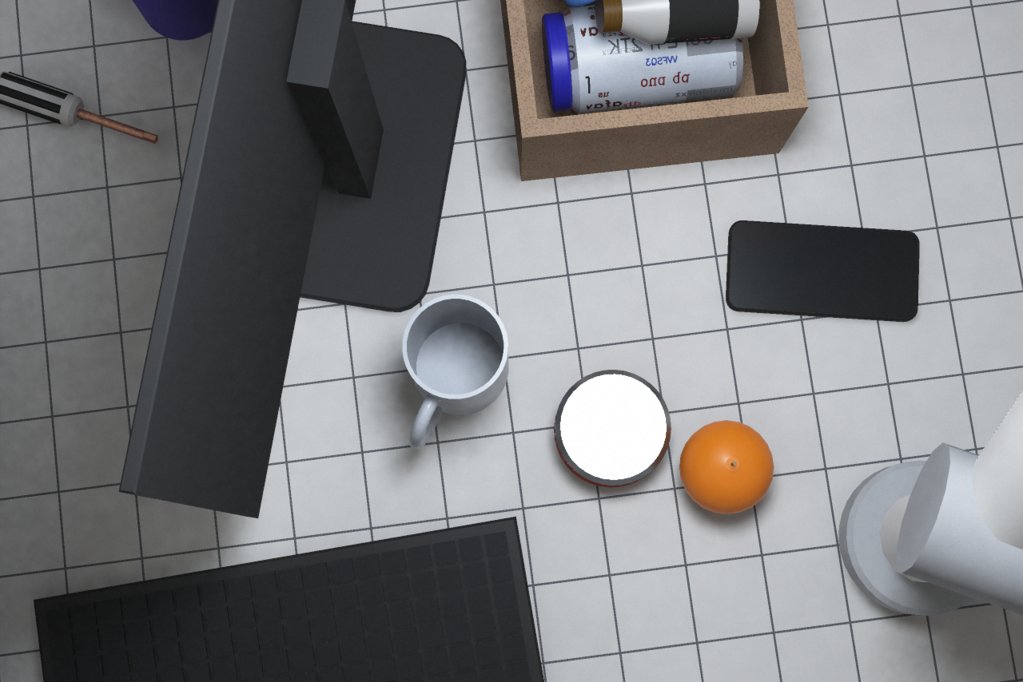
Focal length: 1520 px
Prompt: please estimate depth for the can at column 612, row 428
Give it in centimetres. Leave out the unit.
Response: 110.9

Prompt: Can you tell me whether the monitor at column 261, row 222 or the jar at column 630, row 67 is closer to the camera?
Response: monitor

Prompt: Is the surface at column 367, row 210 more distant from the camera than 200 cm? Write 1 for yes and 0 for no.
Response: 0

Prompt: How far away from the viewer does the keyboard at column 312, row 617 sit? Give it in centimetres. Leave out the unit.
Response: 111.0

Prompt: Guess how far the surface at column 342, row 256 is from the lens. Give it in centimetres. Leave out the unit.
Response: 115.4

Prompt: Please tell me the depth of the surface at column 929, row 313 as seen from the camera. Give it in centimetres. Leave out the unit.
Response: 115.7

Prompt: At what distance from the camera does the surface at column 70, row 624 appear? Give it in centimetres. Leave out the unit.
Response: 110.9

